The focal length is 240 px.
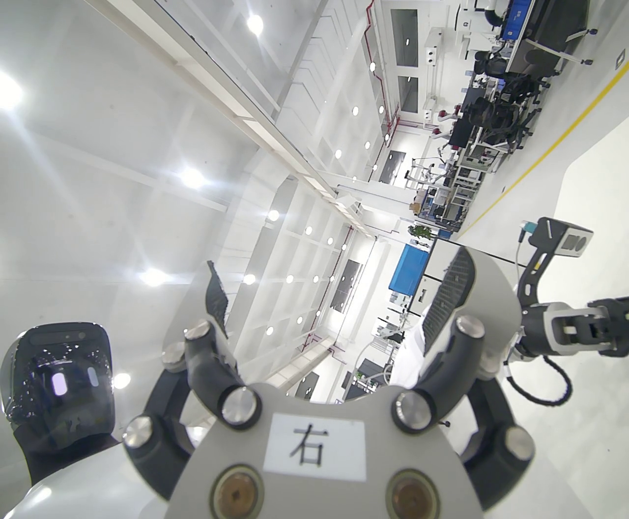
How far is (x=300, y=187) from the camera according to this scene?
204.87 inches

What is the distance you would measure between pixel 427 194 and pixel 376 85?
3237mm

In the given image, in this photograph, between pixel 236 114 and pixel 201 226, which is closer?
pixel 236 114

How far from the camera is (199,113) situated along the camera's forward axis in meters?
3.02

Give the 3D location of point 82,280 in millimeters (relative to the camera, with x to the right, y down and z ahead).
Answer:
(-2604, 390, 2424)

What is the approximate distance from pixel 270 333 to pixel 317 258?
8.033 ft

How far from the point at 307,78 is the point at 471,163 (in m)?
3.88

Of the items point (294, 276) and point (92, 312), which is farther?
point (294, 276)

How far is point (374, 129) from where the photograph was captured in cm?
702.4

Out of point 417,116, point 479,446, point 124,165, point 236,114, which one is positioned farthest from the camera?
point 417,116

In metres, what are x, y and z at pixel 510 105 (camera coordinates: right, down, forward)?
(3.317, -2.381, 3.798)

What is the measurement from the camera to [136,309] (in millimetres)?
3260

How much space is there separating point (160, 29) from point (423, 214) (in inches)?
223.25

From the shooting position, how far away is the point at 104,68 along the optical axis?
2.03m

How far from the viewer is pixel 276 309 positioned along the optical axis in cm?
608.5

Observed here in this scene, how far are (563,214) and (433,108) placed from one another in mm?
7430

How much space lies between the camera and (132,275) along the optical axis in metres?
2.92

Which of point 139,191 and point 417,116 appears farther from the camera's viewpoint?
point 417,116

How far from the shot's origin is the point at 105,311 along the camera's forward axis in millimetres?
2830

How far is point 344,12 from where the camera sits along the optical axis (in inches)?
166.72

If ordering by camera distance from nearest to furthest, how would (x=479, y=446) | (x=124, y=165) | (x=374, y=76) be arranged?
(x=479, y=446), (x=124, y=165), (x=374, y=76)

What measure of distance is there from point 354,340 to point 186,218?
5.66 m

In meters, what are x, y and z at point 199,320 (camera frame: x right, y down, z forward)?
(-0.047, 0.030, 0.093)
